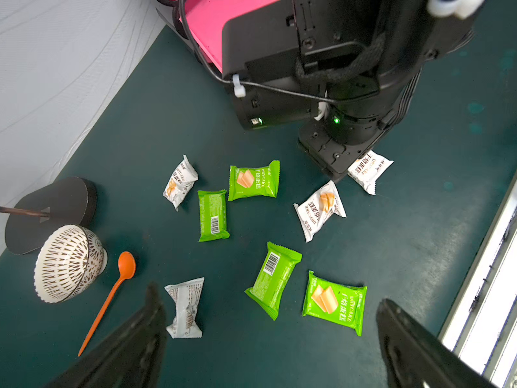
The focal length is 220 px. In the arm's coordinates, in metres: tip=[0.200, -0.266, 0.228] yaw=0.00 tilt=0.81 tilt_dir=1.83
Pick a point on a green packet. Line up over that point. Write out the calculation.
Green packet: at (282, 257)
Going straight down, the gripper lands at: (312, 278)
Offset right in the image ≈ -0.039 m
Offset up in the image ≈ 0.024 m
Image right, in the arm's axes = (cos(yaw), sin(yaw)) = (cos(0.00), sin(0.00)) = (1.000, 0.000)
Image up, in the arm's axes = (-sin(yaw), cos(yaw)) = (0.000, 1.000)
Move = offset right × image right + offset up × image up = -0.039 × (1.000, 0.000) + 0.024 × (0.000, 1.000) = (-0.039, 0.024) m
New position = tip + move = (0.200, -0.266) + (-0.039, 0.024) = (0.161, -0.242) m
Length of the move = √((-0.039)² + 0.024²) = 0.046 m
Already lined up (within 0.02 m)? 0.046 ≥ 0.02, so no
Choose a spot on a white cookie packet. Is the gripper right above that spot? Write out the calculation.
White cookie packet: at (369, 167)
Going straight down, the gripper lands at: (312, 278)
Offset right in the image ≈ 0.085 m
Offset up in the image ≈ 0.134 m
Image right, in the arm's axes = (cos(yaw), sin(yaw)) = (cos(0.00), sin(0.00)) = (1.000, 0.000)
Image up, in the arm's axes = (-sin(yaw), cos(yaw)) = (0.000, 1.000)
Move = offset right × image right + offset up × image up = 0.085 × (1.000, 0.000) + 0.134 × (0.000, 1.000) = (0.085, 0.134) m
New position = tip + move = (0.200, -0.266) + (0.085, 0.134) = (0.285, -0.132) m
Length of the move = √(0.085² + 0.134²) = 0.159 m
Lined up (within 0.02 m)? 0.159 ≥ 0.02, so no
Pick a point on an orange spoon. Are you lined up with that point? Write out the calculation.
Orange spoon: at (125, 260)
Going straight down, the gripper lands at: (312, 278)
Offset right in the image ≈ -0.306 m
Offset up in the image ≈ 0.021 m
Image right, in the arm's axes = (cos(yaw), sin(yaw)) = (cos(0.00), sin(0.00)) = (1.000, 0.000)
Image up, in the arm's axes = (-sin(yaw), cos(yaw)) = (0.000, 1.000)
Move = offset right × image right + offset up × image up = -0.306 × (1.000, 0.000) + 0.021 × (0.000, 1.000) = (-0.306, 0.021) m
New position = tip + move = (0.200, -0.266) + (-0.306, 0.021) = (-0.106, -0.245) m
Length of the move = √((-0.306)² + 0.021²) = 0.307 m
Lined up (within 0.02 m)? 0.307 ≥ 0.02, so no
